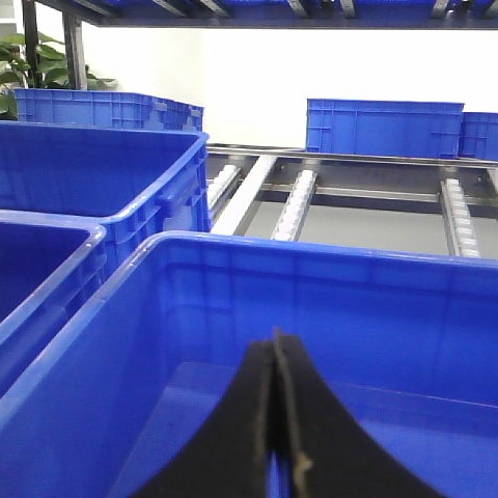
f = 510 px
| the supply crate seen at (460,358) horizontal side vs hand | right |
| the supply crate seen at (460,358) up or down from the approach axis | down |
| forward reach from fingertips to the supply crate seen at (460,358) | 13 inches |
